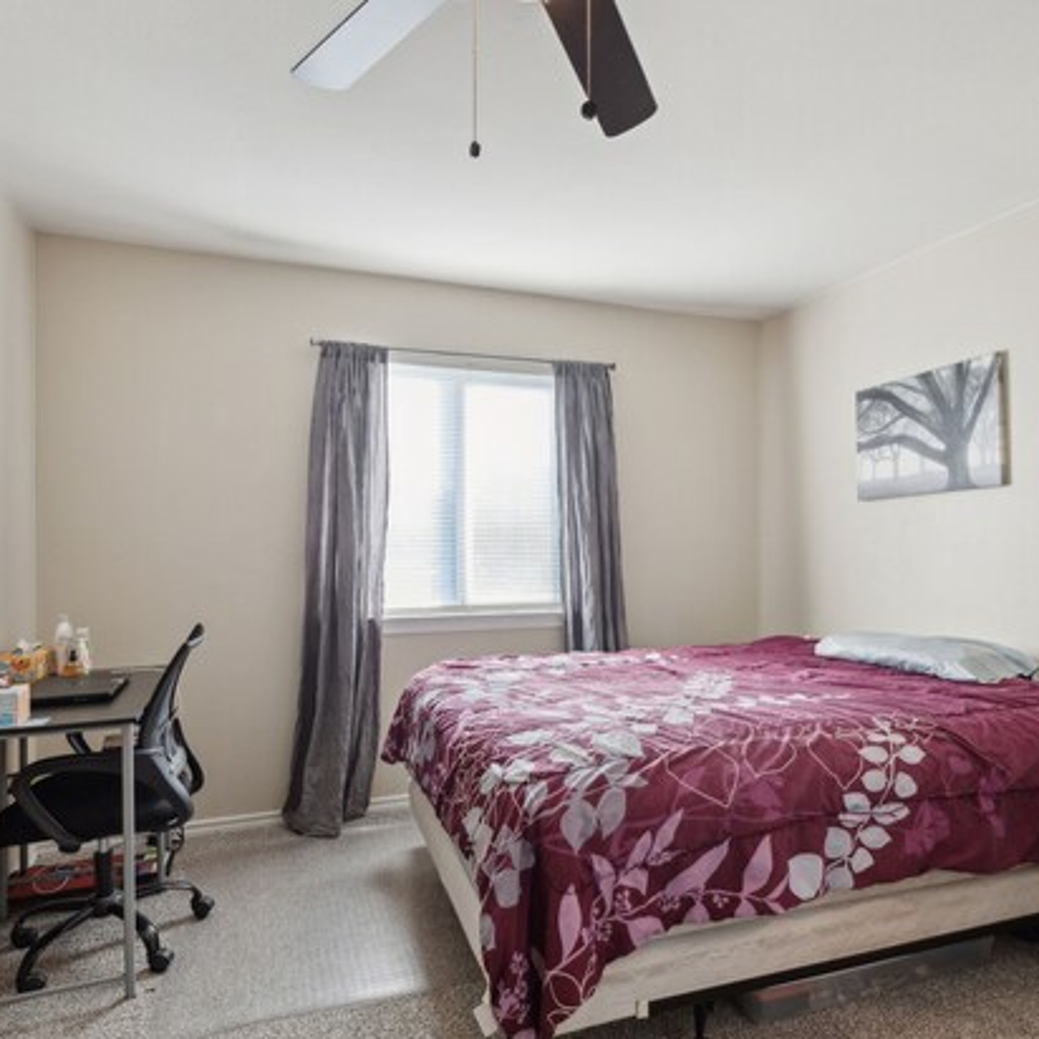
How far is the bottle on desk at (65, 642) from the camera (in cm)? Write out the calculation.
Opposite edges: (61, 615), (69, 676)
True size ≈ 23.3 cm
Size in the image = √((69 - 61)² + (676 - 615)²) = 62 px
Focal length ≈ 770 px
Distance from the camera = focal length · true size / size in the image = 770 · 23.3 / 62 = 289.4 cm
